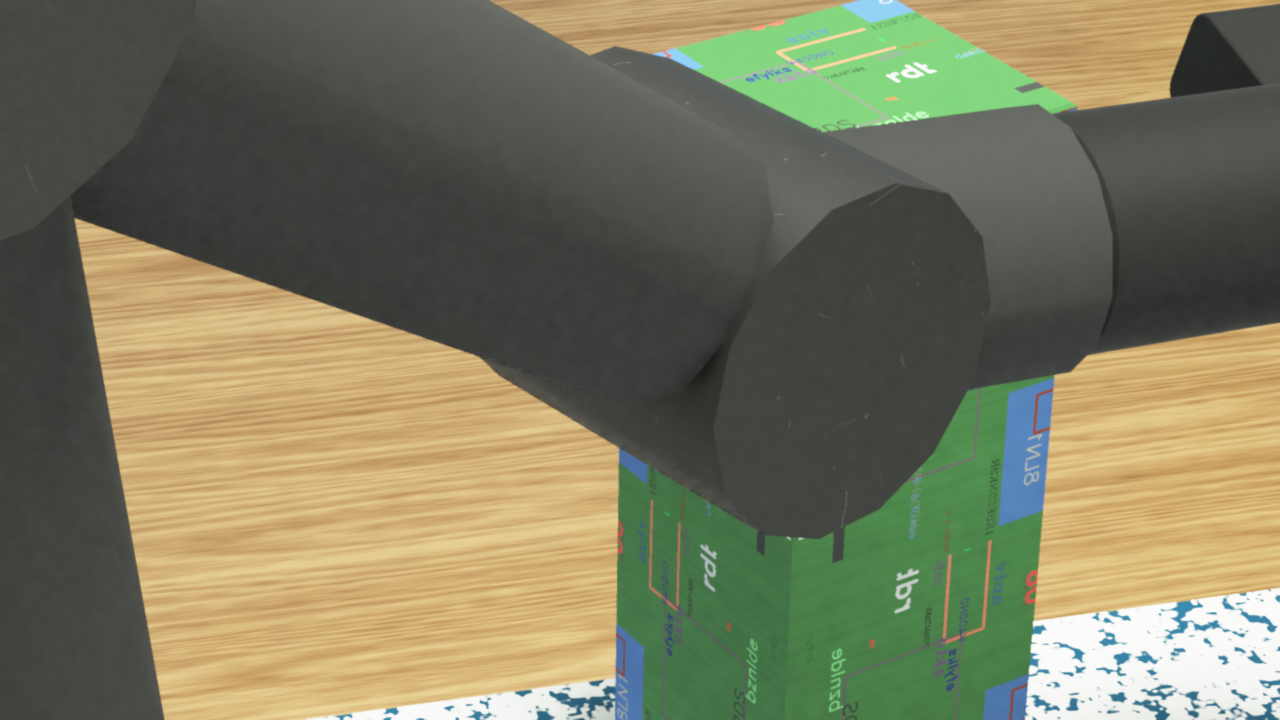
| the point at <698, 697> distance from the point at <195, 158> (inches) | 14.8 |
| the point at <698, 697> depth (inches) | 31.8 |
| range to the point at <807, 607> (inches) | 30.2 |
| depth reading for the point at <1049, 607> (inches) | 99.8 |
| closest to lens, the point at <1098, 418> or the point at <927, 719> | point at <927, 719> |
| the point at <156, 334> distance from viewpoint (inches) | 112.7 |
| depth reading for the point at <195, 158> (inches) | 17.9 |
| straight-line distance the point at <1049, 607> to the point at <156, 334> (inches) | 30.9 |
